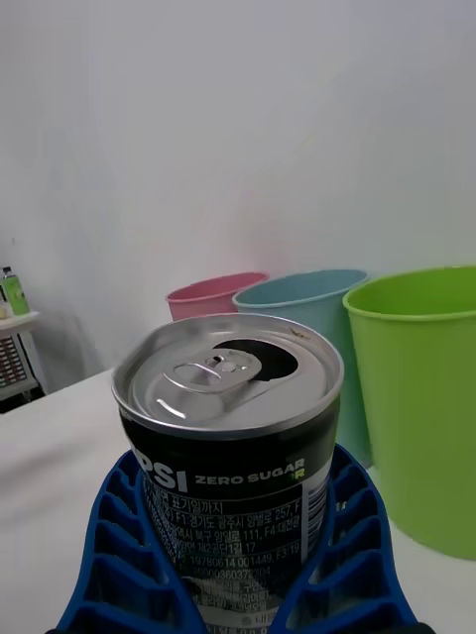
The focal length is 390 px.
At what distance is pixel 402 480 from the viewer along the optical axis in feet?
1.146

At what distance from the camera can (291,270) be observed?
60.4 cm

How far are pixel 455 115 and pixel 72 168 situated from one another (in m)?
1.056

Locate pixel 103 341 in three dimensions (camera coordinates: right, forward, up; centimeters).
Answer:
(-49.0, 146.7, -8.0)

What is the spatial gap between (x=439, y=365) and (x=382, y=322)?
0.167ft

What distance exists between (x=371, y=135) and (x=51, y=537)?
60.6cm

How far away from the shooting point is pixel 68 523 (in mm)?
483

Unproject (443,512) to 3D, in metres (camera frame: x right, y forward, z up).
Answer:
(0.178, 0.327, -0.164)

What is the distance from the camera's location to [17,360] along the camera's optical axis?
2885 mm

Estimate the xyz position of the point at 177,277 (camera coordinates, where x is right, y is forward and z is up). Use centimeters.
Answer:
(-12.8, 88.3, 9.5)

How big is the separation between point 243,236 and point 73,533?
1.615ft

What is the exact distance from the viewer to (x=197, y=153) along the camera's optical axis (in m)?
0.682

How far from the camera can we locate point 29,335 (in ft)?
8.453

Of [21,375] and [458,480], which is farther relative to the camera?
[21,375]

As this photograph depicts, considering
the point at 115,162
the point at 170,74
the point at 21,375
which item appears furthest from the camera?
the point at 21,375

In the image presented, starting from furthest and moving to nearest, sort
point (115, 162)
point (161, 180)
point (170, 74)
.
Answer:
point (115, 162) > point (161, 180) > point (170, 74)

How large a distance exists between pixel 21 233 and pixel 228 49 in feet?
5.475

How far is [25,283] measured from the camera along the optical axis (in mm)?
2174

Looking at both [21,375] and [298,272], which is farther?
[21,375]

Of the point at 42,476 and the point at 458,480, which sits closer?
the point at 458,480

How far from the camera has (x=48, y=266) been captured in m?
1.701

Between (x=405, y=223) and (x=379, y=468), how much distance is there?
0.884ft

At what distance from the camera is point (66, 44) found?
2.994 feet
